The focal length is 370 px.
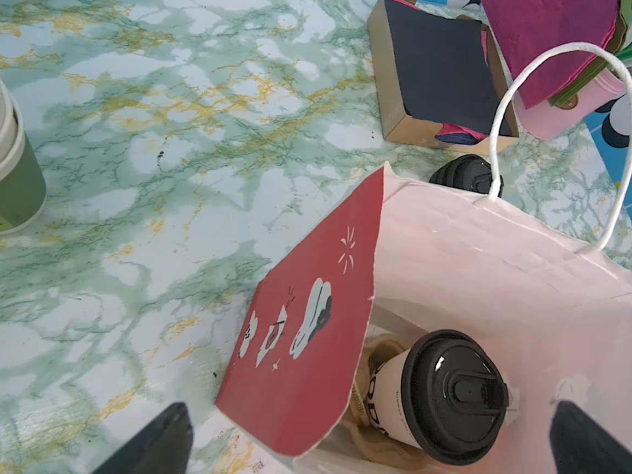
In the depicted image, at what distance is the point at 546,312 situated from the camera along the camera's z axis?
259mm

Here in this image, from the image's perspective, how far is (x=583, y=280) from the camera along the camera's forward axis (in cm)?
21.1

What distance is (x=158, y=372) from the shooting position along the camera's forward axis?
0.346m

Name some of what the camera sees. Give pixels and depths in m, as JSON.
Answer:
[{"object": "coffee", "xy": [440, 394], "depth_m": 0.262}]

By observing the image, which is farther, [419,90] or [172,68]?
[419,90]

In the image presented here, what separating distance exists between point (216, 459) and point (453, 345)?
0.222 m

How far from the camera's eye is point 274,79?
0.466 metres

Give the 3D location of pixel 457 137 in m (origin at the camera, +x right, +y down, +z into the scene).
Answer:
(0.201, -0.130, 0.481)

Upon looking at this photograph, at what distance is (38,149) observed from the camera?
36.8cm

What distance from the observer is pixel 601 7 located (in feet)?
1.108

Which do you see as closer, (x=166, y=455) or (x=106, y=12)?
(x=166, y=455)

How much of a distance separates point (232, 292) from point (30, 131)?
22.7cm

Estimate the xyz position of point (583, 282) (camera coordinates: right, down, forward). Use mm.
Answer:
(170, 27, 213)

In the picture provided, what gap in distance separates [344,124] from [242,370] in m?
0.317

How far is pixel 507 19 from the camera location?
1.513ft

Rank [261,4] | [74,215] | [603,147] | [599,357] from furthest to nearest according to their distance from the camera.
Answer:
[603,147], [261,4], [74,215], [599,357]

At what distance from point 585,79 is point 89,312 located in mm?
667

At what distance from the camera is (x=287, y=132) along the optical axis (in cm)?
45.0
